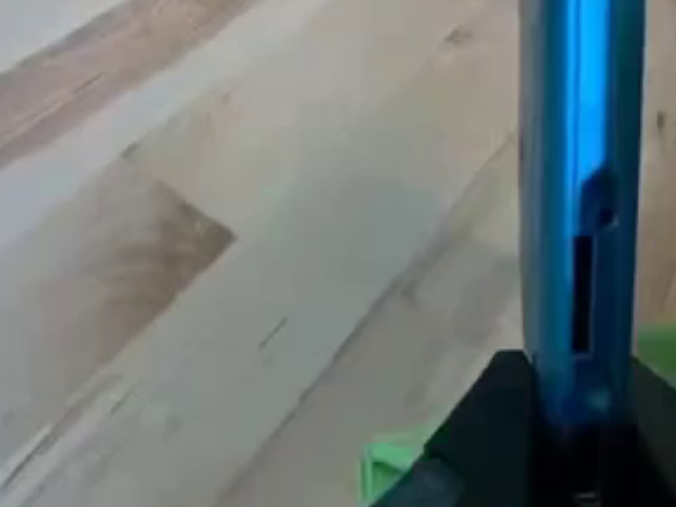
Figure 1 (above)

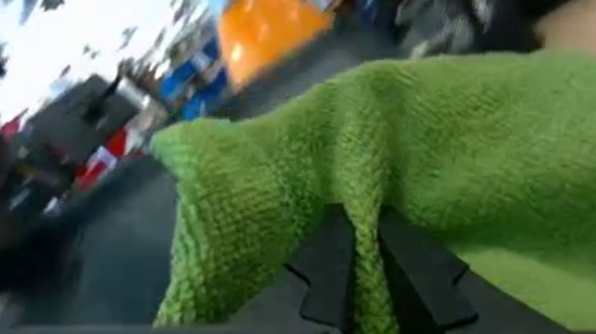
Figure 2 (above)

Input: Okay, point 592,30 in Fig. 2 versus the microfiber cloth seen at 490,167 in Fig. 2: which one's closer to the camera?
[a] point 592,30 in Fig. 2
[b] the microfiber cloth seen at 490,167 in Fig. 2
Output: b
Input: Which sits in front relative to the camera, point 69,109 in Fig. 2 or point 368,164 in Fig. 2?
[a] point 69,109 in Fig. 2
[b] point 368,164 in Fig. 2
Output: b
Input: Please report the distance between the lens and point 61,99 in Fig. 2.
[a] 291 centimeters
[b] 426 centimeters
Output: a
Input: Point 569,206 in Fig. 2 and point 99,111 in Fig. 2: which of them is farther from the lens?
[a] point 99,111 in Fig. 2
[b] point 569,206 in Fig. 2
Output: a
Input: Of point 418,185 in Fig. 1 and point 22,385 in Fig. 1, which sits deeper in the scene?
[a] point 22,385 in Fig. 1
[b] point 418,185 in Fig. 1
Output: b
